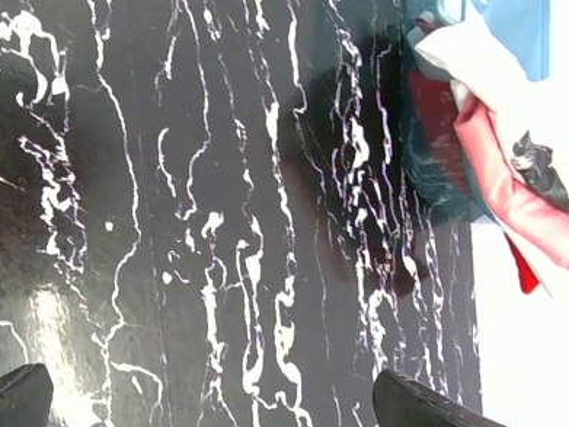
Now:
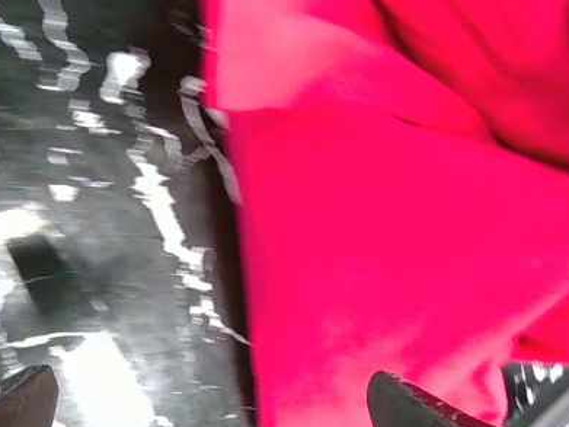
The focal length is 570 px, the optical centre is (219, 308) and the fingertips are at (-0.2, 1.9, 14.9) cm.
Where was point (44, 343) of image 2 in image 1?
[127, 371]
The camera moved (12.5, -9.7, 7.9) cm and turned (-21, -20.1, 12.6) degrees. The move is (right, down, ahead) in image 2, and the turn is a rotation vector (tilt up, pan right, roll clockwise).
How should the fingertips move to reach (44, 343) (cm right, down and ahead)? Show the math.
Match in image 1: (127, 371)
Lens distortion: small
Corrected for the turn = (127, 371) rotated by (21, 20.1, -12.6) degrees = (323, 154)
Shift in x = 323 - 44 = 279 px
Pixels from centre = 323 - 219 = 104 px
Depth = (focal length · move right - pixels from centre · move ahead) / shift = (570 · 12.5 - 104 · 7.9) / 279 = (7125 - 821.6) / 279 = 6303.4 / 279 = 22.6 cm
Right of the camera = (x - centre x) · depth / focal length = (44 - 219) · 22.6 / 570 = -6.9 cm
Down from the camera = (y - centre y) · depth / focal length = (343 - 308) · 22.6 / 570 = 1.4 cm
Offset = (right, down, depth) - fingertips = (-6.9, 1.4, 22.6) - (-0.2, 1.9, 14.9) = (-6.7, -0.5, 7.7) cm
Would closing now pinch that exact spot? no
